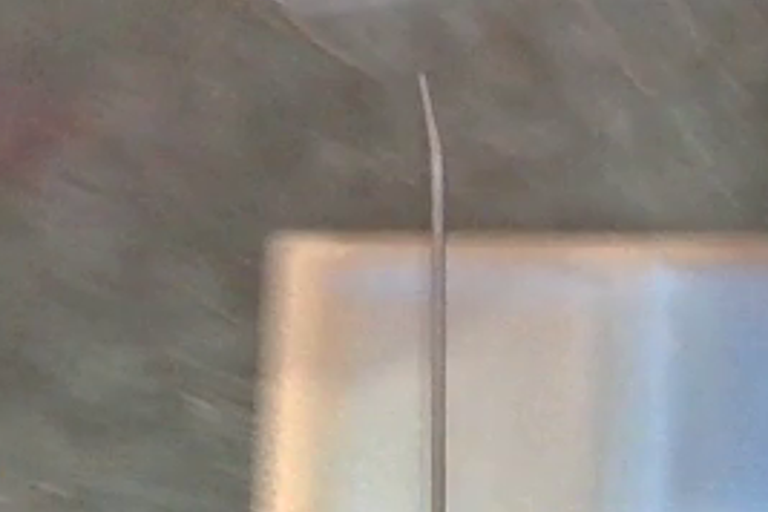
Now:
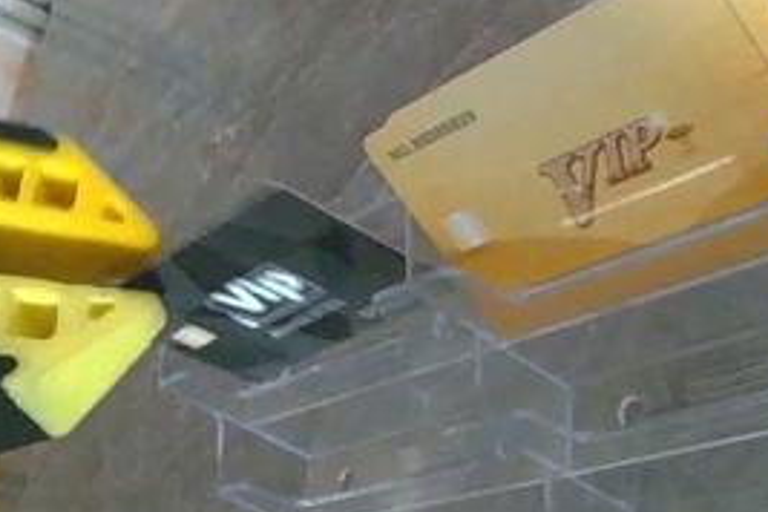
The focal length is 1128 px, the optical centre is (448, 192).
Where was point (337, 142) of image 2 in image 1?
out of view
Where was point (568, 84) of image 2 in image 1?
out of view
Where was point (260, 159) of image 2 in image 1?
out of view
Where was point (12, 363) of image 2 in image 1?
out of view
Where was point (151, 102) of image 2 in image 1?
out of view
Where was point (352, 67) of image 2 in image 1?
out of view
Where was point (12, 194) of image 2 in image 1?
out of view
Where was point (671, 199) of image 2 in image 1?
out of view
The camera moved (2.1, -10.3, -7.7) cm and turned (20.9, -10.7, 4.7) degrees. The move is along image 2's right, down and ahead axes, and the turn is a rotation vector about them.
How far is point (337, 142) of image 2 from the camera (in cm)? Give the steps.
Same point in image 1: out of view, so can't triangulate
Estimated depth ≈ 46.0 cm
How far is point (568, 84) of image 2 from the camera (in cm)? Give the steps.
Same point in image 1: out of view, so can't triangulate
Estimated depth ≈ 20.6 cm
